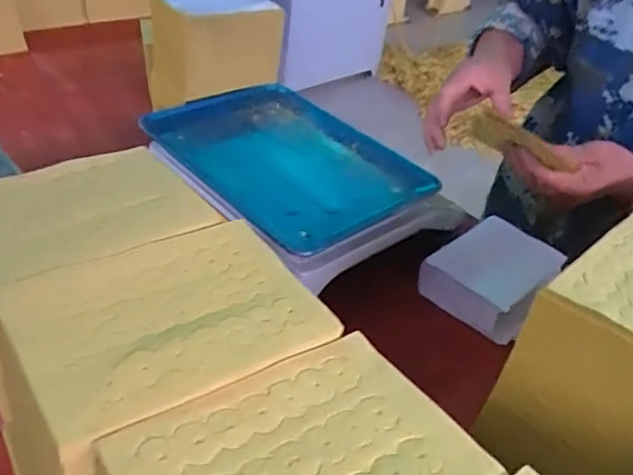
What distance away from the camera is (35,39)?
1.087 meters

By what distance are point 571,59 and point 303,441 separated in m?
0.764

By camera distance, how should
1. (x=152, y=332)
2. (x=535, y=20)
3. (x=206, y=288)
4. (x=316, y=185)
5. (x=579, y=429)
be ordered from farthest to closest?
(x=535, y=20) → (x=316, y=185) → (x=579, y=429) → (x=206, y=288) → (x=152, y=332)

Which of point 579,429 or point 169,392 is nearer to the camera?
point 169,392

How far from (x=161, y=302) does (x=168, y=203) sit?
0.293 feet

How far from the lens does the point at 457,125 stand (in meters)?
2.725

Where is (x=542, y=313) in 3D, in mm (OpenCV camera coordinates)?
(154, 52, 388)

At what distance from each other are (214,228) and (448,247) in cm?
39.2

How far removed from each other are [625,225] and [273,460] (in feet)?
1.137

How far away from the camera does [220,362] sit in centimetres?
29.9

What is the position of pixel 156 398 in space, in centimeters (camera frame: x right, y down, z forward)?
(-7.7, 7.8, 27.5)

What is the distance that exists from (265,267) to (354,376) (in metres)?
0.092

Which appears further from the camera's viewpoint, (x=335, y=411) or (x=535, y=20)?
(x=535, y=20)

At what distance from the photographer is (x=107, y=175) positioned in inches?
16.36

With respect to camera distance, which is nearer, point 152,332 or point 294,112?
point 152,332

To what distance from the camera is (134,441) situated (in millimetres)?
256

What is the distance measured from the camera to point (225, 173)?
65.7 cm

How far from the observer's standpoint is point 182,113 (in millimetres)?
744

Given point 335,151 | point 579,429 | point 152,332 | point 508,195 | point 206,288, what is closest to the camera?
point 152,332

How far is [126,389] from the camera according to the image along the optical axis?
0.905 ft

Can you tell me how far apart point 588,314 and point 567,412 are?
0.079 m

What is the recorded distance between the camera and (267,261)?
0.369 meters

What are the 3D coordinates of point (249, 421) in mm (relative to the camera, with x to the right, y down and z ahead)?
(-33, 91, 282)
